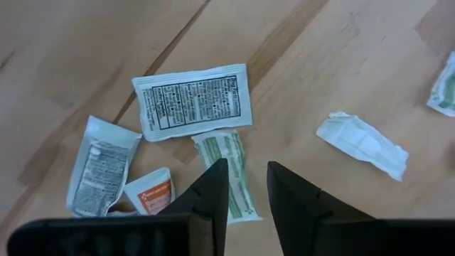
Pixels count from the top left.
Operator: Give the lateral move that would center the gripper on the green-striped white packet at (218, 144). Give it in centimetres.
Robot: left 1.6
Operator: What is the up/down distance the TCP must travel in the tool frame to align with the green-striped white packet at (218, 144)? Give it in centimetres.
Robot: up 0.5
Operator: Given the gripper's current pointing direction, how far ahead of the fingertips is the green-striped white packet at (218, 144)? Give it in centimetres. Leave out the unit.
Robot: 1.9
